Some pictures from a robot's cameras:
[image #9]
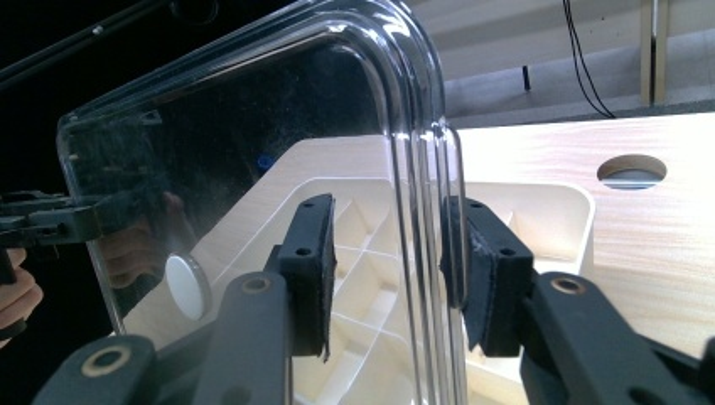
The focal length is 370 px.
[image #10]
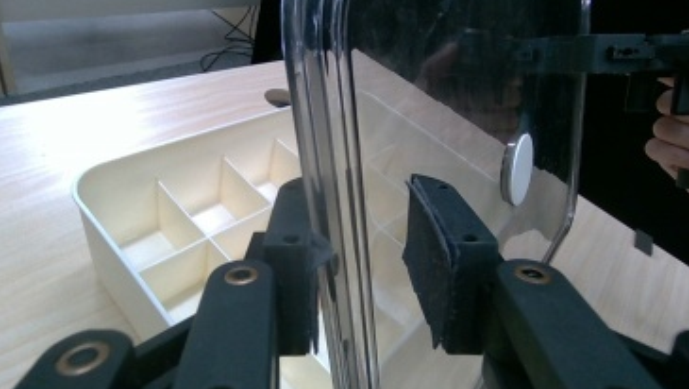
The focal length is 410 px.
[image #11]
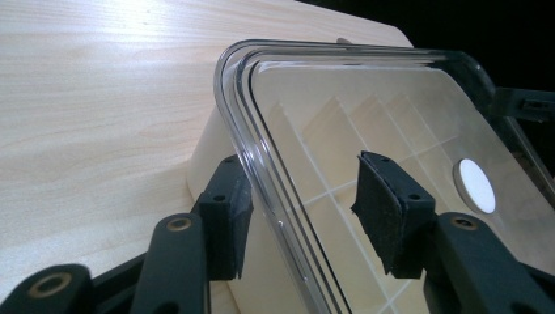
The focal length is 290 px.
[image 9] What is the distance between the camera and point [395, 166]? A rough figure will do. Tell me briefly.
The depth of point [395, 166] is 9 centimeters.

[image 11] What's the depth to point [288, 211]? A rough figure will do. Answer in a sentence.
Relative to the camera, point [288, 211] sits at a depth of 8 centimeters.

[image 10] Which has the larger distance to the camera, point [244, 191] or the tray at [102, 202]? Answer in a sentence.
In terms of distance to the camera, between point [244, 191] and the tray at [102, 202] the larger belongs to point [244, 191].

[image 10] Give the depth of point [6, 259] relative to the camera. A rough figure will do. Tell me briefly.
The camera is separated from point [6, 259] by 26 centimeters.

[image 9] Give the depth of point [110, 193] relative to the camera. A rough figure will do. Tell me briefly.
The camera sees point [110, 193] at a depth of 27 centimeters.

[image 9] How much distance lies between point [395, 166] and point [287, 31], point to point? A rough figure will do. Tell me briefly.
As the crow flies, point [395, 166] to point [287, 31] is 7 centimeters.

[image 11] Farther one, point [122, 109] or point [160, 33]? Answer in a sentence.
Depth comparison of point [122, 109] and point [160, 33]: the farther is point [160, 33].

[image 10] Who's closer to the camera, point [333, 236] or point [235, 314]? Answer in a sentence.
Weighing point [333, 236] against point [235, 314] for camera distance, the nearer is point [235, 314].

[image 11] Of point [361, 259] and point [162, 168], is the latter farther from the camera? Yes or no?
Yes.

